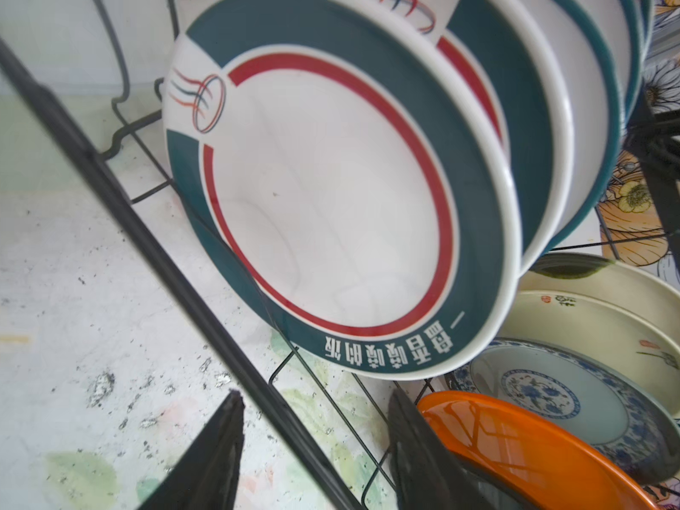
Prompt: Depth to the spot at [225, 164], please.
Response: ~0.136m.

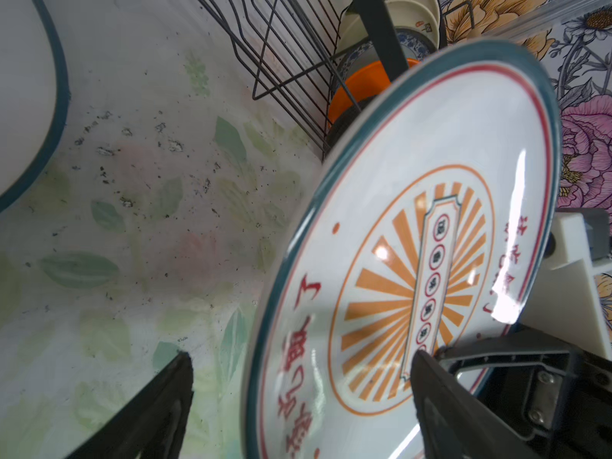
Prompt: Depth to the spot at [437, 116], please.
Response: ~0.077m.

